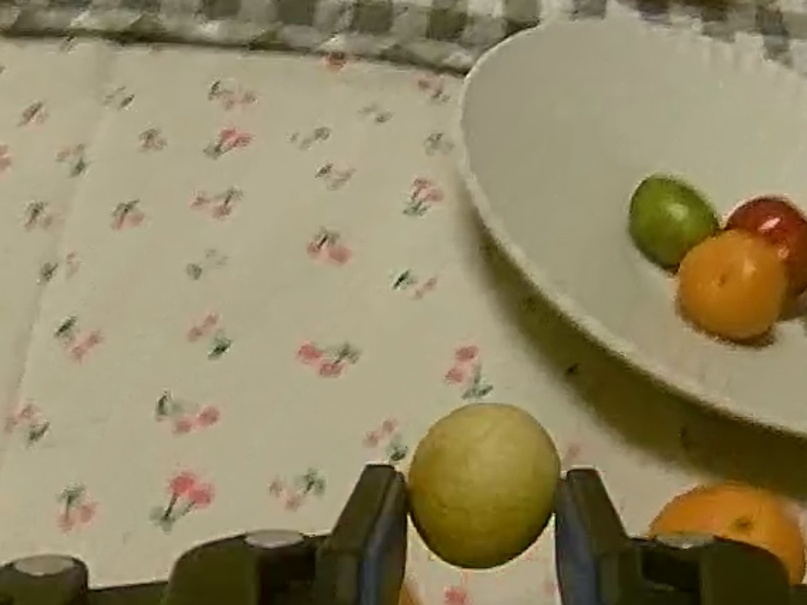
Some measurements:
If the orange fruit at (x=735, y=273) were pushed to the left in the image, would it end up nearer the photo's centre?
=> yes
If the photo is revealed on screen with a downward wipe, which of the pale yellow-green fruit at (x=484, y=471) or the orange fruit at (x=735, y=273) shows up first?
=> the orange fruit
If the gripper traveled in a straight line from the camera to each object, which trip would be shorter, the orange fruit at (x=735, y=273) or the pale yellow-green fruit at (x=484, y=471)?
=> the pale yellow-green fruit
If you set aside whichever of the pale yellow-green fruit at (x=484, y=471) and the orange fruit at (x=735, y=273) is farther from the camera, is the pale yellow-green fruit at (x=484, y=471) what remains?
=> yes
